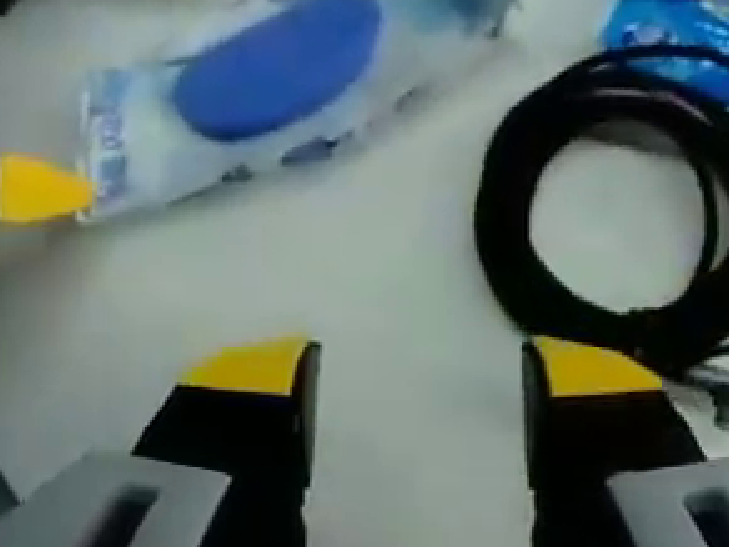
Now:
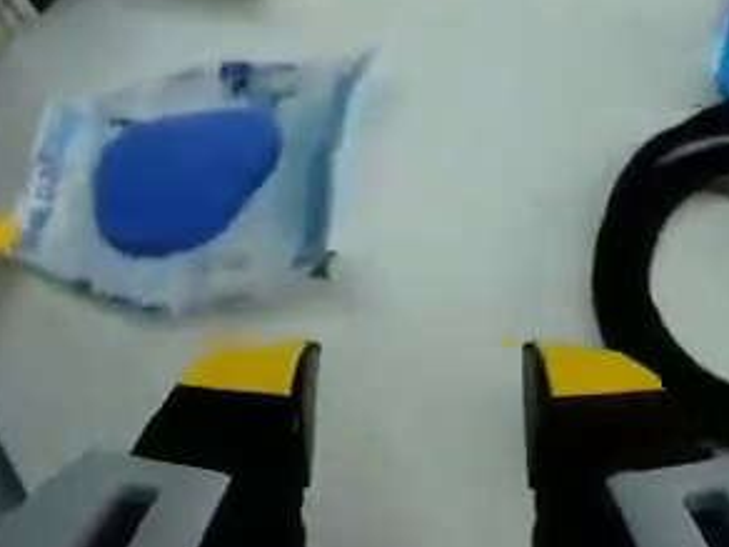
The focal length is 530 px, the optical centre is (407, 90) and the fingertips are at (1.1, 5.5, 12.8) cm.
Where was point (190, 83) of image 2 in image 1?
[138, 71]
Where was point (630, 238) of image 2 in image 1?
[510, 185]
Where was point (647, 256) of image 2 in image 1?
[528, 200]
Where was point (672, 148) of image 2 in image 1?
[551, 100]
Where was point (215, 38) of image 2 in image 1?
[164, 29]
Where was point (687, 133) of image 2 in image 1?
[567, 86]
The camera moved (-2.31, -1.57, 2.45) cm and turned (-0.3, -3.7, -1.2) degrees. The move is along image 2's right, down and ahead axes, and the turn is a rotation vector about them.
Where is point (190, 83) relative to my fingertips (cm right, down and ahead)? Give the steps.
In image 1: (138, 71)
Lens distortion: too large to triangulate
Estimated depth ≈ 26.7 cm
Right of the camera ≈ -11.6 cm
Down from the camera ≈ -0.4 cm
Offset = (right, down, depth) - fingertips = (-11.6, -0.4, 26.7) - (1.1, 5.5, 12.8) = (-12.7, -5.9, 13.9) cm
If I closed now, would that point be between the fingertips? no
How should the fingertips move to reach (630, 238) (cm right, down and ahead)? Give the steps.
In image 1: (510, 185)
Lens distortion: too large to triangulate
Estimated depth ≈ 14.7 cm
Right of the camera ≈ 6.8 cm
Down from the camera ≈ 4.5 cm
Offset = (right, down, depth) - fingertips = (6.8, 4.5, 14.7) - (1.1, 5.5, 12.8) = (5.7, -1.0, 1.9) cm
If I closed now, would that point be between the fingertips? no
